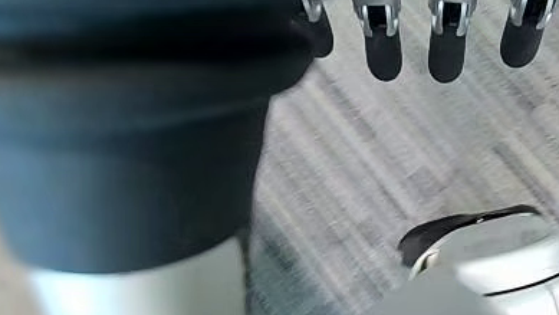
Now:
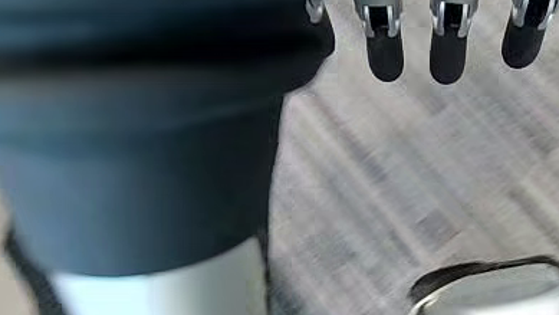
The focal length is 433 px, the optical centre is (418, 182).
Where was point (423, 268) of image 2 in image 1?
[411, 221]
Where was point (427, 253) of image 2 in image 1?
[415, 207]
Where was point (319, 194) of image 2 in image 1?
[312, 151]
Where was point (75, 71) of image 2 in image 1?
on the gripper
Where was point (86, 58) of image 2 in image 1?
on the gripper
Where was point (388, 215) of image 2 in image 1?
[379, 170]
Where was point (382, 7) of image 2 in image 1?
on the gripper
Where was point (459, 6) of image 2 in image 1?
on the gripper
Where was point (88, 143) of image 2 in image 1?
on the gripper
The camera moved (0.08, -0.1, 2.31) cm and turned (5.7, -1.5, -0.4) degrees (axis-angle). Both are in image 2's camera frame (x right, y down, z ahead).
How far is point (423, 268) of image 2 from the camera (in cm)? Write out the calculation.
Same point in image 1: (411, 221)
Lens distortion: small
With the camera's turn undone = (411, 221) rotated by (-5.7, 1.5, 0.4) degrees = (422, 265)
Disparity in y = 265 - 268 = -3 px, too small to triangulate
Depth ≈ 49.6 cm
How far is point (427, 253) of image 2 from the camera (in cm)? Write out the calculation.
Same point in image 1: (415, 207)
Lens distortion: small
With the camera's turn undone = (415, 207) rotated by (-5.7, 1.5, 0.4) degrees = (426, 251)
Disparity in y = 251 - 253 = -2 px, too small to triangulate
Depth ≈ 49.7 cm
